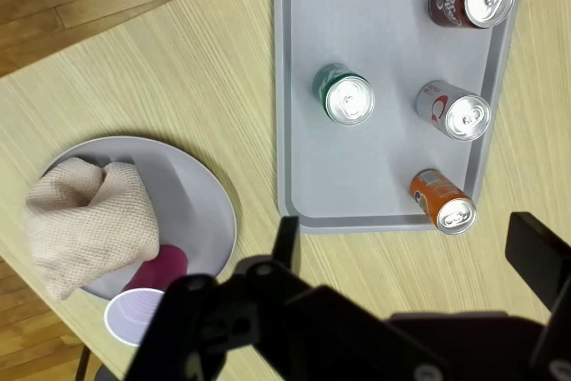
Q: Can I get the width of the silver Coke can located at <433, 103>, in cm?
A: 5.5
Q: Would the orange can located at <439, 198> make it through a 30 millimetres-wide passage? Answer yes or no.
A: no
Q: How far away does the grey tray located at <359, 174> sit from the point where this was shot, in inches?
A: 22.2
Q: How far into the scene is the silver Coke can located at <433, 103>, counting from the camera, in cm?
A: 47.4
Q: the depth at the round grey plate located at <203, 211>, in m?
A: 0.552
